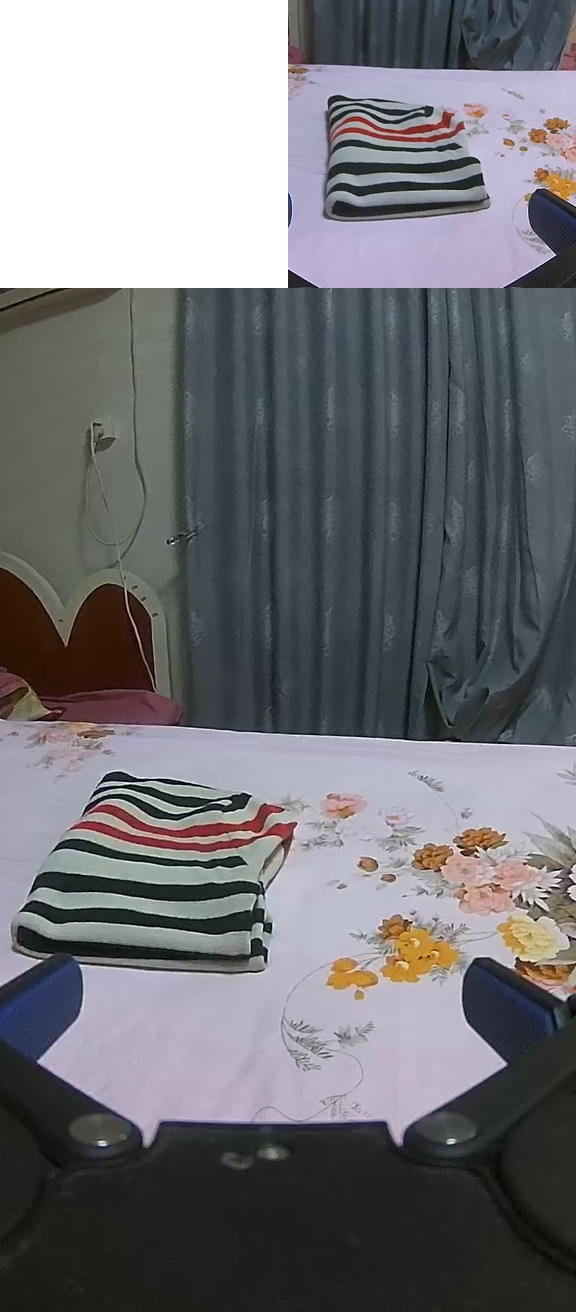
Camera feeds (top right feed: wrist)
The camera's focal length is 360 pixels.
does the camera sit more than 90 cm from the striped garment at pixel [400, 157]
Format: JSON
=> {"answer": false}
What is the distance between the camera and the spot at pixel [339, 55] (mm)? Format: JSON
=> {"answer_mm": 1901}
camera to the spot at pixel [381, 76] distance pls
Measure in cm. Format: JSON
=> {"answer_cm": 88.5}
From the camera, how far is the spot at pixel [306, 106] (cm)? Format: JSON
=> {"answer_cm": 71.1}
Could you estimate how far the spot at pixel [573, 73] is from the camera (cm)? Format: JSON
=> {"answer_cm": 98.7}
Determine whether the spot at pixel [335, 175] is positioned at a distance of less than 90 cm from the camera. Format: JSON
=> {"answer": true}
